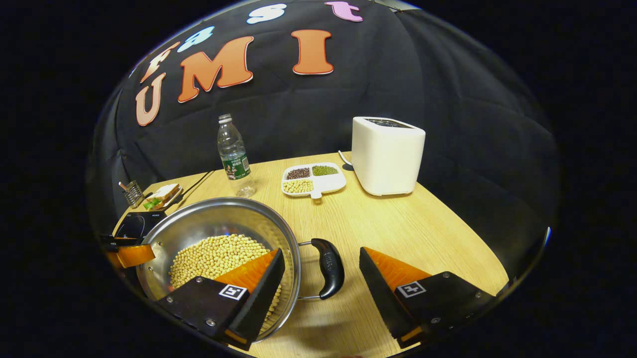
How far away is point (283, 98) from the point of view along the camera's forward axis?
0.51 m

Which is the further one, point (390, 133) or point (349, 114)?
point (349, 114)

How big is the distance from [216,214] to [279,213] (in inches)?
4.88

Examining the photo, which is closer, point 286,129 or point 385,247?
point 385,247

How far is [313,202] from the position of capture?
327 millimetres

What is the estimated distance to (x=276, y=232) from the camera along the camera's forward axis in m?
0.19

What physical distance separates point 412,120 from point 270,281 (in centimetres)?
83.1

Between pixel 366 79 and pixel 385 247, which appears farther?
pixel 366 79

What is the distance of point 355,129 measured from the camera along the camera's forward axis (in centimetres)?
37.1

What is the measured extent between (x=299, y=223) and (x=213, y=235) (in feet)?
0.54

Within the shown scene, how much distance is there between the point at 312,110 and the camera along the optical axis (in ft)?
1.82

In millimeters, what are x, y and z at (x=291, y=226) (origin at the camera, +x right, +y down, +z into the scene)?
(-50, 88, 267)

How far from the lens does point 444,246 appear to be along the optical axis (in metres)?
0.18

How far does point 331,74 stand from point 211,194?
0.63 m

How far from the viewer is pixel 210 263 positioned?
0.17m

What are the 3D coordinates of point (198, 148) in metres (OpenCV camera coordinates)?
(-0.525, -0.166, 0.527)

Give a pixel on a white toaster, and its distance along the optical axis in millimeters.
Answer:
[387, 154], 255 millimeters

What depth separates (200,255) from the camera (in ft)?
0.59
